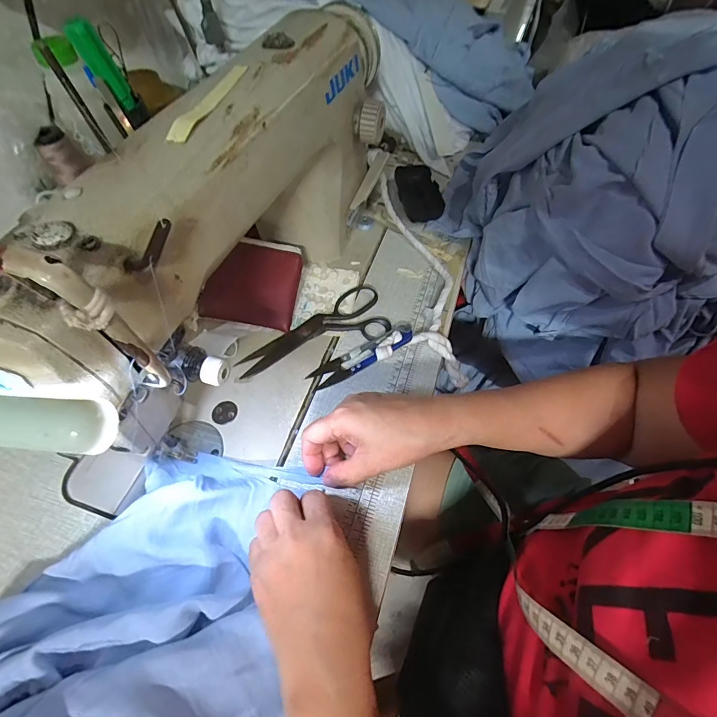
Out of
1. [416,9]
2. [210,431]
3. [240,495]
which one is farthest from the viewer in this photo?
[416,9]

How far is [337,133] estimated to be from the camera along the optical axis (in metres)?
0.389

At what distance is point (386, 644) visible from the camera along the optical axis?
0.857 meters

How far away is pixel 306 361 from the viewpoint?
0.407m

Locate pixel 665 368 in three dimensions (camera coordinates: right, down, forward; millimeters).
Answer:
(266, 9, 336)

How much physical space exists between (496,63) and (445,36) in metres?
0.143

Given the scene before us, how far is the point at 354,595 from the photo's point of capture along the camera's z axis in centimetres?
24.2

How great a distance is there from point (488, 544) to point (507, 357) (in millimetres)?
227

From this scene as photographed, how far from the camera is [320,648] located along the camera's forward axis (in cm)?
22.1

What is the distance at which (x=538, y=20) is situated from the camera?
134.0cm

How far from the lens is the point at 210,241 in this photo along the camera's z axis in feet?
0.817

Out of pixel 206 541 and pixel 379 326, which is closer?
pixel 206 541

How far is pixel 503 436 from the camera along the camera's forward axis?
1.010ft

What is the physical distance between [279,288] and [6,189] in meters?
0.352

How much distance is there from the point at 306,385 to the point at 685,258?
373 mm

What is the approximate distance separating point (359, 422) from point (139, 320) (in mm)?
162

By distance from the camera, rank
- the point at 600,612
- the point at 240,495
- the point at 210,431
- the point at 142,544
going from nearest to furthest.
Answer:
the point at 600,612 < the point at 142,544 < the point at 240,495 < the point at 210,431

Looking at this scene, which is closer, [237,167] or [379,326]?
[237,167]

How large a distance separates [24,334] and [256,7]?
0.618m

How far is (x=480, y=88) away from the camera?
2.081ft

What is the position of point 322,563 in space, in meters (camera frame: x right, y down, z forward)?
(-0.023, 0.128, 0.241)

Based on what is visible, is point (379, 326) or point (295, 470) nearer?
point (295, 470)

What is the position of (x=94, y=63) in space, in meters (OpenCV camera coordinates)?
(-0.252, -0.282, 0.370)
